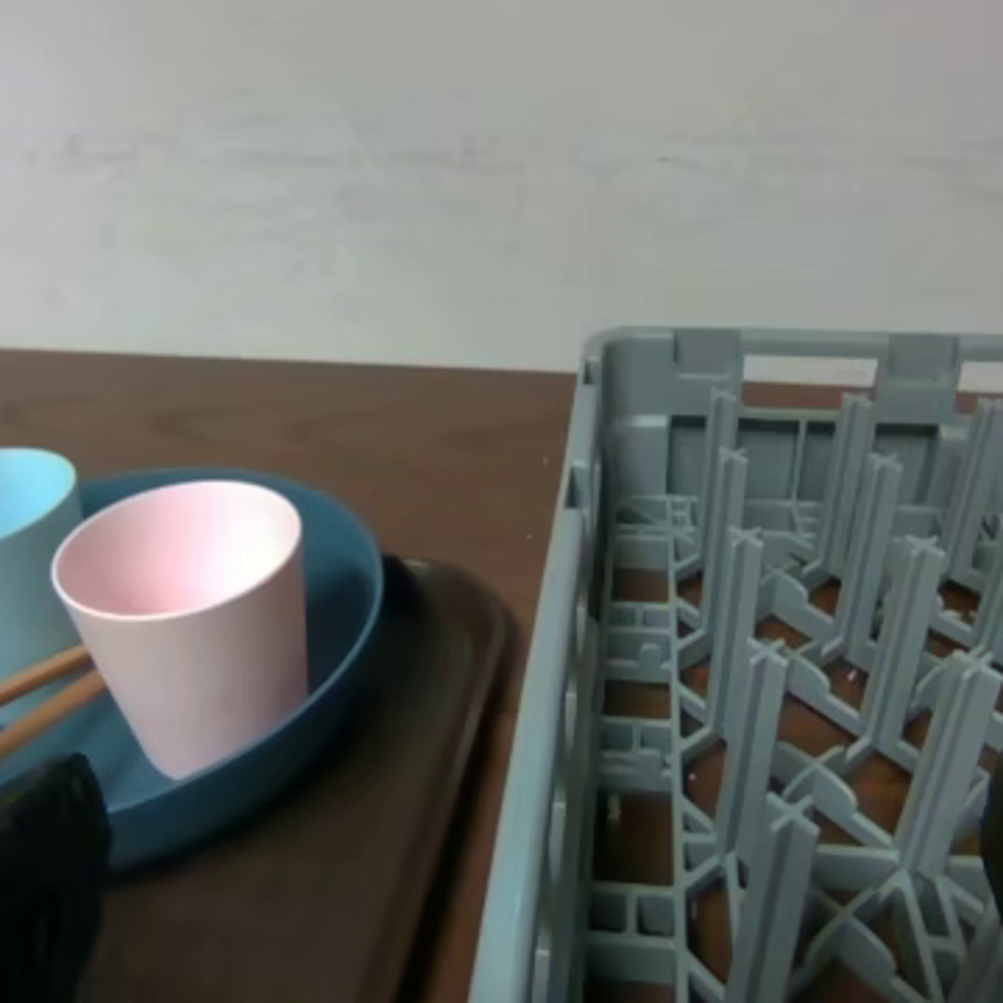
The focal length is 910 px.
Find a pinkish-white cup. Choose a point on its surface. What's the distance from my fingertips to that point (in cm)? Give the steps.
Where the fingertips would meet: at (521, 829), depth ≈ 9.5 cm
Pinkish-white cup: at (176, 572), depth ≈ 31.5 cm
Forward = object depth - fingertip depth = 31.5 - 9.5 = 22.0 cm
Right of the fingertips ≈ -12.1 cm
Down from the fingertips ≈ -0.9 cm
Total distance = √(forward² + right² + down²) = √(22.0² + (-12.1)² + (-0.9)²) = 25.1 cm
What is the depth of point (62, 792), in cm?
8.7
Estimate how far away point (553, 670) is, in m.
0.21
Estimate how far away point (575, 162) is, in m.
0.54
